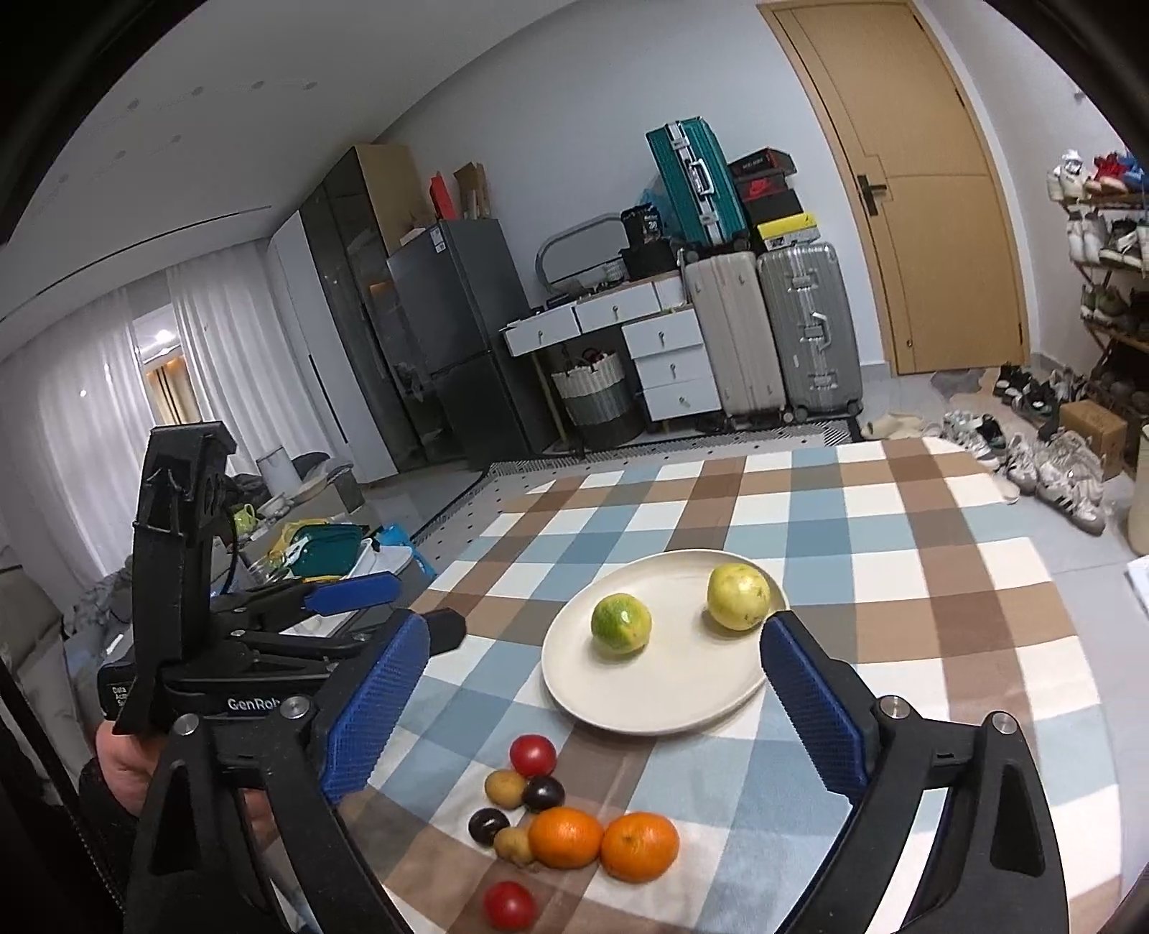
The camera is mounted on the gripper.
[request] Assuming identical actual sizes, which would cover fewer pixels: the green fruit near (620, 621) or the orange near (640, 844)?
[reply] the green fruit
[request] If the camera were focused on the green fruit near (620, 621), would switching to the orange near (640, 844) mean focusing farther away?
[reply] no
